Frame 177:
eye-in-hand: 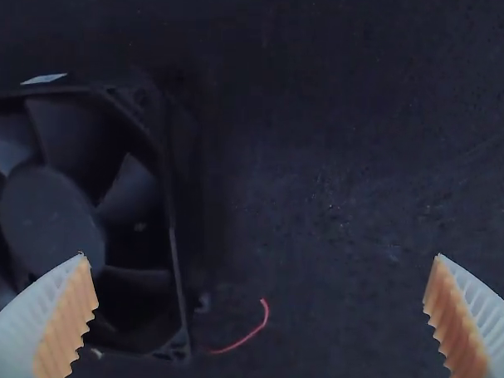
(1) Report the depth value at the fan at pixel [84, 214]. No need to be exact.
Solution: 0.13 m
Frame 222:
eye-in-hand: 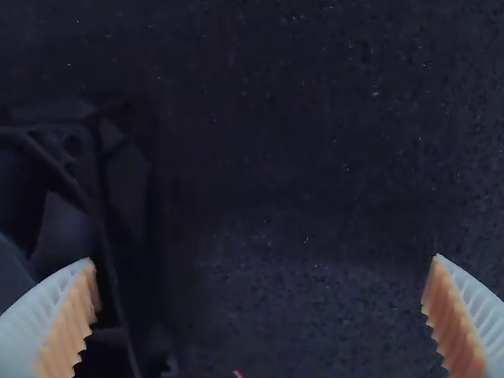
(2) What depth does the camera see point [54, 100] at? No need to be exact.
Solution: 0.11 m
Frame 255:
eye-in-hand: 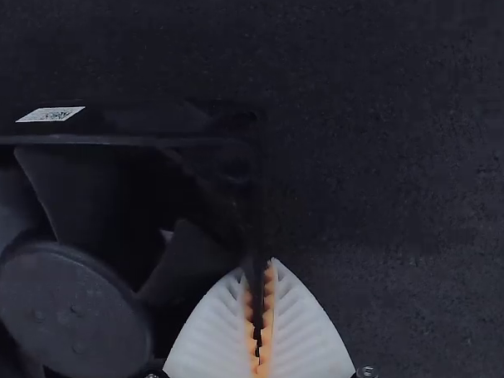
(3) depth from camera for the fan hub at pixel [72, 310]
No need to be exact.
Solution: 0.11 m
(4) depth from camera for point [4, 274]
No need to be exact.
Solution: 0.10 m
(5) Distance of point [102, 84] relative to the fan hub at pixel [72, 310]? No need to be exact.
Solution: 0.06 m
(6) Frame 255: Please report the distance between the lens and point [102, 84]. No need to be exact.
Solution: 0.11 m
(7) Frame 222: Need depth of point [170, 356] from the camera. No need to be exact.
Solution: 0.14 m
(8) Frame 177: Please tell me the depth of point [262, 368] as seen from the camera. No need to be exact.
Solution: 0.18 m
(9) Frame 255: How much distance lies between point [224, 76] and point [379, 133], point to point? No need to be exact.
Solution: 0.04 m
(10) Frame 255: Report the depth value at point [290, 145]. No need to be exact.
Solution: 0.11 m
